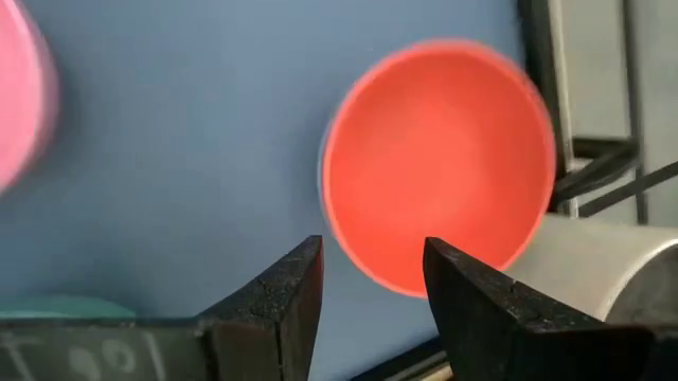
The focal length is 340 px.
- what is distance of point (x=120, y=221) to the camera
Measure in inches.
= 9.4
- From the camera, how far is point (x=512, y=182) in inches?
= 9.9
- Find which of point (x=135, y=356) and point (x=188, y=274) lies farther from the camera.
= point (x=188, y=274)
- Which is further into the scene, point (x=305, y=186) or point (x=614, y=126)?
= point (x=614, y=126)
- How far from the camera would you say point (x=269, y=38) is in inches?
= 9.9
